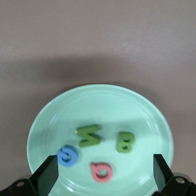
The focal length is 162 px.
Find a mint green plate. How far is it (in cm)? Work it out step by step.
Position in the image: (99, 102)
Endpoints: (27, 141), (173, 141)
Apparent size = 173 - 27 = 146 px
True size ≈ 19.1 cm
Depth = focal length · true size / apparent size = 162 · 19.1 / 146 = 21.2 cm
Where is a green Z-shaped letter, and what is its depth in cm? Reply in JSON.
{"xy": [88, 136], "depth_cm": 22.8}
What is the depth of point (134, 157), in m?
0.246
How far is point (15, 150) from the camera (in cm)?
23.9
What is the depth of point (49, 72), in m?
0.214
